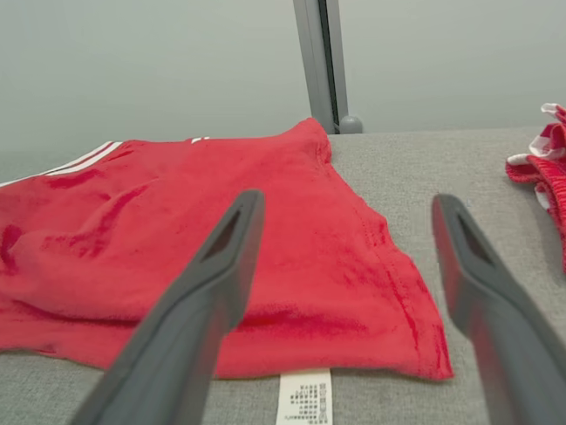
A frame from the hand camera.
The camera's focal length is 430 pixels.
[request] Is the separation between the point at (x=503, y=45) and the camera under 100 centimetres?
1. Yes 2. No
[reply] 1
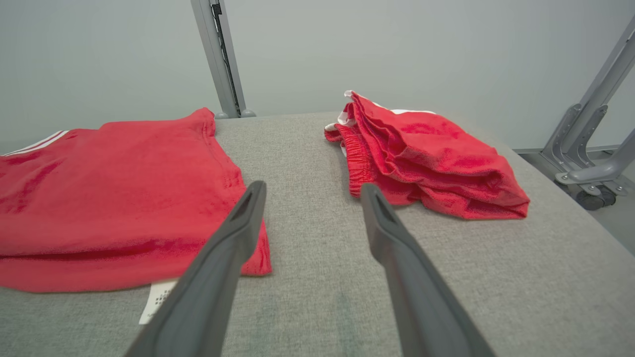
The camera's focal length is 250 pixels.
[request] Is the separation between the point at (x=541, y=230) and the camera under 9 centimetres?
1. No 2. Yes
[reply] 1
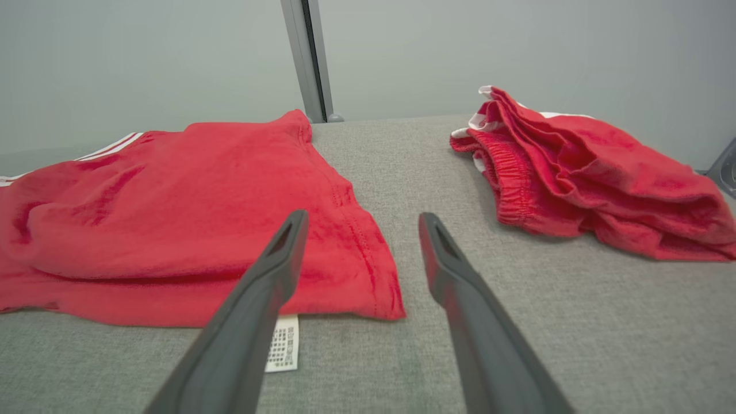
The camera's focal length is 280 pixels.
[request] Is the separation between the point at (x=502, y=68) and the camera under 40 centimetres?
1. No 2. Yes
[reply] 1
